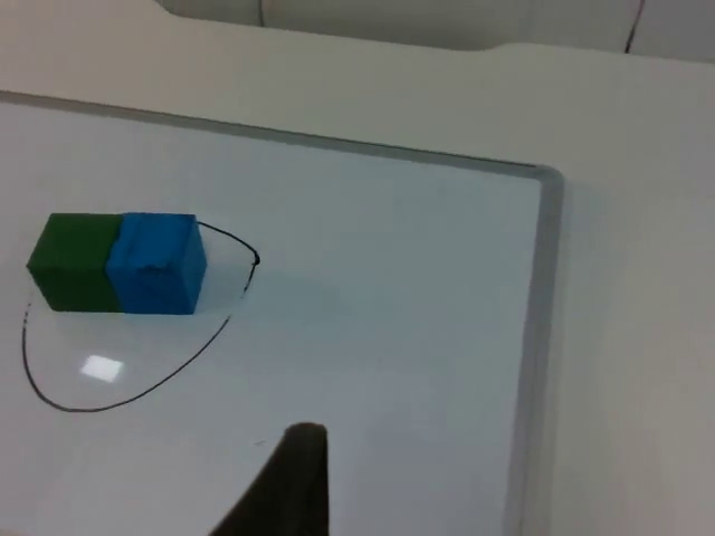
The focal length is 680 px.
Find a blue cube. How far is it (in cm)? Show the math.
Position in the image: (154, 267)
Opposite edges: (155, 213), (155, 313)
Span in pixels = 313 - 213 = 100 px
Physical span ≈ 6.9 cm
Depth = focal length × physical span / span in pixels = 680 × 6.9 / 100 = 46.9 cm
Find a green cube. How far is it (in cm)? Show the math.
Position in the image: (70, 254)
Opposite edges: (73, 311), (74, 214)
Span in pixels = √((74 - 73)² + (311 - 214)²) = 97 px
Physical span ≈ 6.7 cm
Depth = focal length × physical span / span in pixels = 680 × 6.7 / 97 = 47.0 cm
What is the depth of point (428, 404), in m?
0.431
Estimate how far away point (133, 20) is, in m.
0.762
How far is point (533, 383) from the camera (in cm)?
44.1
